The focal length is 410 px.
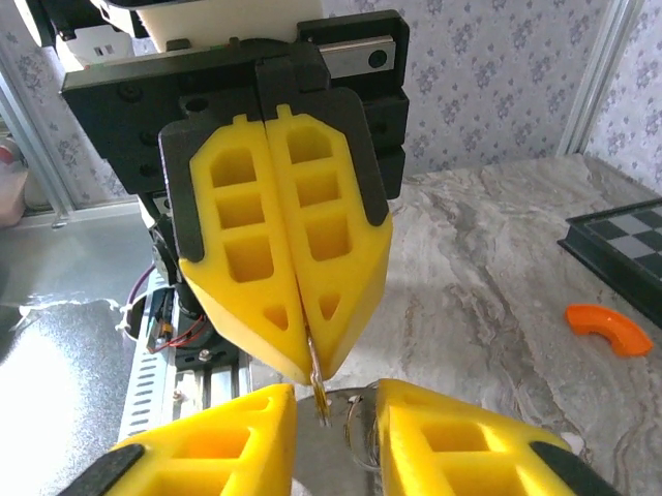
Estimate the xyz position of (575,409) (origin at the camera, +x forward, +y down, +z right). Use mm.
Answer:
(398, 160, 242)

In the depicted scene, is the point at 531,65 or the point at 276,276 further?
the point at 531,65

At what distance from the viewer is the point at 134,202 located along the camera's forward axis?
0.726m

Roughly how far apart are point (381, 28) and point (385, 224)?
0.072m

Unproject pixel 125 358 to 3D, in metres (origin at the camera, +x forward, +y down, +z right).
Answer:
(0.464, 0.127, -0.239)

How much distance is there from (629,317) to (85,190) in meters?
0.860

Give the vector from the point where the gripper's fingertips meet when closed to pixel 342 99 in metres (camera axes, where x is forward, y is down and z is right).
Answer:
(0.013, -0.075, 0.002)

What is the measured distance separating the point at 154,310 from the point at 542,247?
0.553 metres

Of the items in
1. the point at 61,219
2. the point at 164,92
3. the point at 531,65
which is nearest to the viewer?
the point at 164,92

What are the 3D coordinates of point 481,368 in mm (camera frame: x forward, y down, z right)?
(439, 131, 163)

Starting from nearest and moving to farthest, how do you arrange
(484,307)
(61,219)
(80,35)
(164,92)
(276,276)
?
(276,276)
(164,92)
(80,35)
(484,307)
(61,219)

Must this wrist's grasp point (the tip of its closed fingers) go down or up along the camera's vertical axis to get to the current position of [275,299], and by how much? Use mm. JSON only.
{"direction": "up", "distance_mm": 24}

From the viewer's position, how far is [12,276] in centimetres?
57.4

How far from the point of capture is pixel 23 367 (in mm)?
456

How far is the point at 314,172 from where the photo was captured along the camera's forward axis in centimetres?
9.9

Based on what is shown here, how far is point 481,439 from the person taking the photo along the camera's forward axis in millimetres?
69

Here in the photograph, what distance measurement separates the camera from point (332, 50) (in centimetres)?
12.6

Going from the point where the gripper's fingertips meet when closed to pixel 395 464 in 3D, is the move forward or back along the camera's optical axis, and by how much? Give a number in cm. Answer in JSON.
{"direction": "back", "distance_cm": 2.5}

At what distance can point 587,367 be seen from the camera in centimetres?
43.5

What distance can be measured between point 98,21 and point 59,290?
357 millimetres

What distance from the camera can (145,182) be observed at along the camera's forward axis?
0.135 meters

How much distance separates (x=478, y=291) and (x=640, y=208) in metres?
0.303

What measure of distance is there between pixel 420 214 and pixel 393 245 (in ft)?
0.323

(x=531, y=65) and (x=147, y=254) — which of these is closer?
(x=147, y=254)

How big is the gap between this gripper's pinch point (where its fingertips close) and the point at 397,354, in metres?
0.381

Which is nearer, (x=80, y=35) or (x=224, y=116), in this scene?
(x=224, y=116)

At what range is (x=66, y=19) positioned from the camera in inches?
14.61
